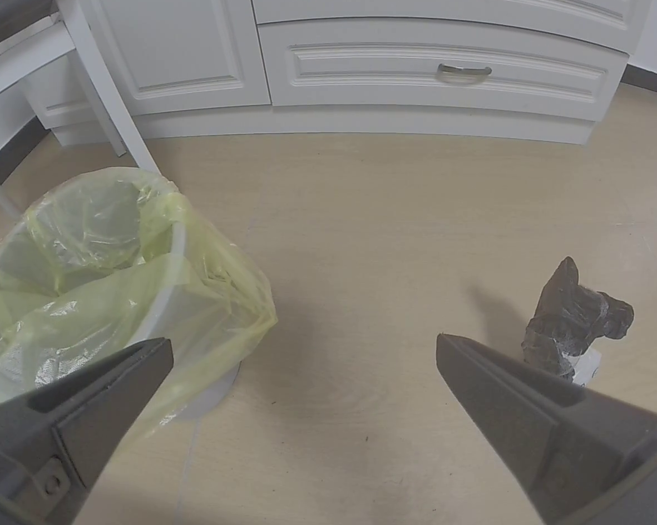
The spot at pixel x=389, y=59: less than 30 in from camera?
yes
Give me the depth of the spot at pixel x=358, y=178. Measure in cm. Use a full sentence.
The spot at pixel x=358, y=178 lies at roughly 54.5 cm from the camera.
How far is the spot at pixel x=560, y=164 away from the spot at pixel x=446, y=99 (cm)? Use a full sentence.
From the spot at pixel x=560, y=164 to the spot at pixel x=446, y=99 it is 31.8 cm.
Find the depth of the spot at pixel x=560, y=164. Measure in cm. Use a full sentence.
The estimated depth of the spot at pixel x=560, y=164 from the camera is 54.6 cm.
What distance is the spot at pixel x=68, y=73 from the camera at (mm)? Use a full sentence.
Measured from the camera, the spot at pixel x=68, y=73 is 441 mm away.
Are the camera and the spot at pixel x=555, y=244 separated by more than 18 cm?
yes
